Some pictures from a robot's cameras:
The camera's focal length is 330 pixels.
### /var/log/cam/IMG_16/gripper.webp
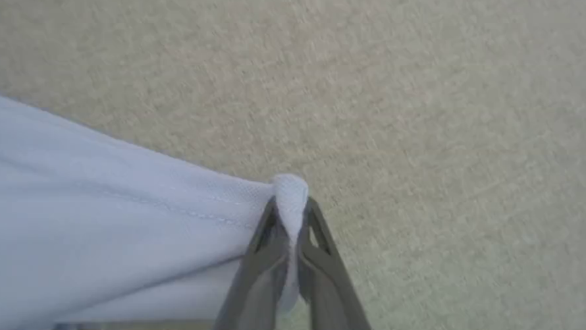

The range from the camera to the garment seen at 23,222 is 10.0 cm.
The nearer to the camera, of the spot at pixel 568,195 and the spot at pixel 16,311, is the spot at pixel 16,311.
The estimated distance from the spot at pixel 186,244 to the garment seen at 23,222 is 5.3 cm.
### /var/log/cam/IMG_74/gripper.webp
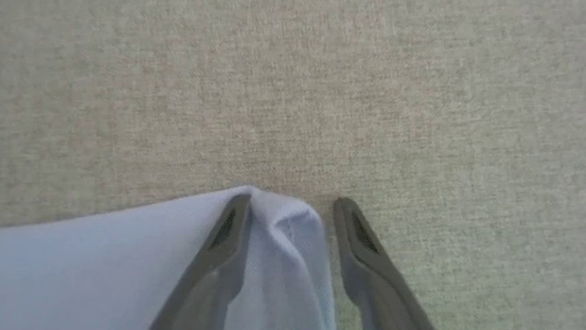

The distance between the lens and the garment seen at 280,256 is 9.6 cm.
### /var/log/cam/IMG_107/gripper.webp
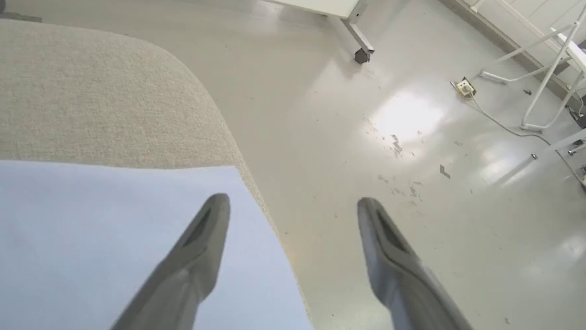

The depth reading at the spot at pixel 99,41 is 31.2 cm.
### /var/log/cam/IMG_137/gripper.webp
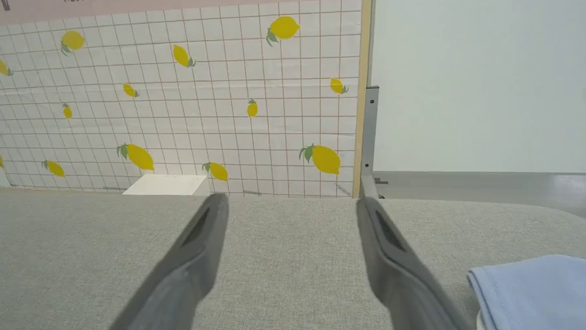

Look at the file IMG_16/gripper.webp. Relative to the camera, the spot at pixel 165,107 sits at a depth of 11.5 cm.
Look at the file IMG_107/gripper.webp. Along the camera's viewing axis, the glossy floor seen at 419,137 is 133.6 cm out.
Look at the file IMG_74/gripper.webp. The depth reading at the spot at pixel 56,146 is 9.5 cm.
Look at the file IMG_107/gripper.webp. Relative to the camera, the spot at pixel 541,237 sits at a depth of 135.8 cm.
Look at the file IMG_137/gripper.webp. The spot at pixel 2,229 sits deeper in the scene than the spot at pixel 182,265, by 32.6 cm.
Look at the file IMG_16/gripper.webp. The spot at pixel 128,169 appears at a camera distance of 10.8 cm.
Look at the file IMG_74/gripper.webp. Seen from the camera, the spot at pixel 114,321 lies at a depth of 9.6 cm.
